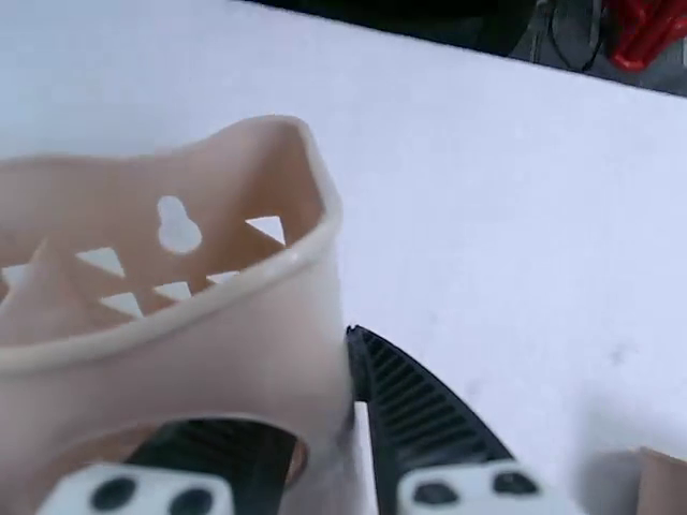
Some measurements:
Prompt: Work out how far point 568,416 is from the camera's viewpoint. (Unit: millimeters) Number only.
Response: 290

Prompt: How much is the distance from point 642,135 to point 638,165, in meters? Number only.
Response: 0.024

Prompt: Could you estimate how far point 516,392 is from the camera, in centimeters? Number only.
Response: 29.3

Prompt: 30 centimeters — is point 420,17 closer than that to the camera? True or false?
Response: False.

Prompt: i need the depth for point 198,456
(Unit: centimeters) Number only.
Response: 8.4

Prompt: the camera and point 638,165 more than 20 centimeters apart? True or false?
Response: True.

